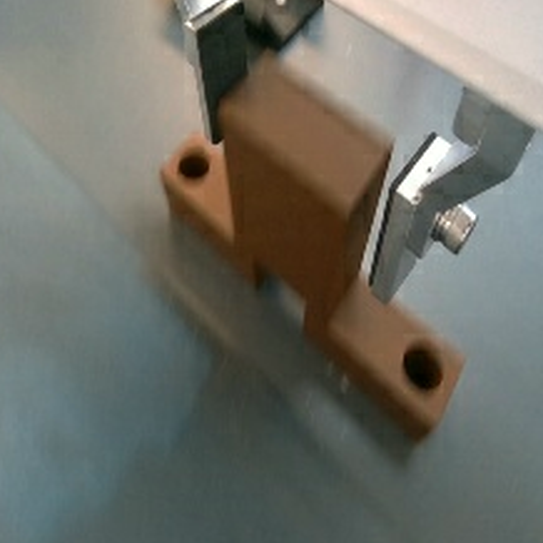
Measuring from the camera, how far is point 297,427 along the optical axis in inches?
7.76

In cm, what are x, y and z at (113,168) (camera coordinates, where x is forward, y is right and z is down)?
(26.7, -10.8, -5.3)

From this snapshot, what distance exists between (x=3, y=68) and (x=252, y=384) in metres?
0.280

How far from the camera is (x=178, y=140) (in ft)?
0.906

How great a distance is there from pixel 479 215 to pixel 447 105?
3.01 inches

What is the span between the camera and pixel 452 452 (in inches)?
7.61

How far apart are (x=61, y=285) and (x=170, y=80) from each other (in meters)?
0.148

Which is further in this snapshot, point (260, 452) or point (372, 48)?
point (372, 48)

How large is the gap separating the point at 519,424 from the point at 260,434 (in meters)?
0.134

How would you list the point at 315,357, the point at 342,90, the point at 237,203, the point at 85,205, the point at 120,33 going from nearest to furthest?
the point at 237,203
the point at 315,357
the point at 85,205
the point at 342,90
the point at 120,33

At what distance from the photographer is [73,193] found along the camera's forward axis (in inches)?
9.65

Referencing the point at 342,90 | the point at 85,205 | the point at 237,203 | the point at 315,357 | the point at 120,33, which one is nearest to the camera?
the point at 237,203

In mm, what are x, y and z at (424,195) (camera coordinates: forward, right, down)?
(108, 43, -16)

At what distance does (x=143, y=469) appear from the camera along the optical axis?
0.187 m

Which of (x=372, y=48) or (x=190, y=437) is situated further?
(x=372, y=48)

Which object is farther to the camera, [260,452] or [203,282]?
[203,282]

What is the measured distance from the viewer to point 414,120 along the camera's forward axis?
28.2cm

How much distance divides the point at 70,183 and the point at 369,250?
0.192 m

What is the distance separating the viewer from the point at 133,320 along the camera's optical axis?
21.3 centimetres

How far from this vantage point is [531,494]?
0.185m

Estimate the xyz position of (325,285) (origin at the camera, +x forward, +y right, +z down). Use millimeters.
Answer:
(168, 23, 4)

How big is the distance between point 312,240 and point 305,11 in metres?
0.226

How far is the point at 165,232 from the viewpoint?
24.6 cm
